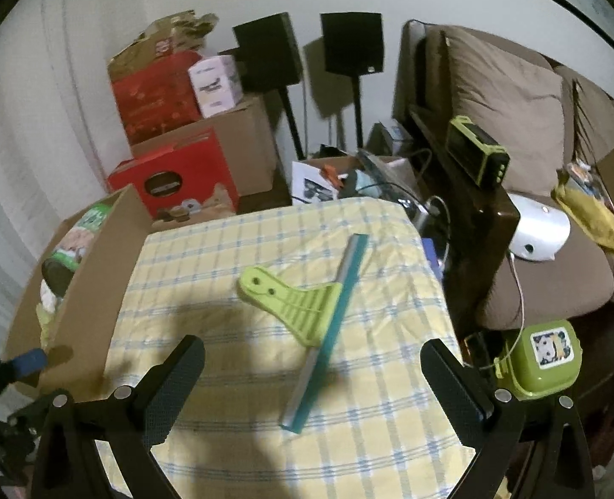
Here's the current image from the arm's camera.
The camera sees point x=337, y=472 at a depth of 0.153 meters.
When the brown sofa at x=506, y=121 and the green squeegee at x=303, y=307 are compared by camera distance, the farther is the brown sofa.
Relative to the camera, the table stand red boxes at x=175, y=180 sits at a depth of 0.593 meters.
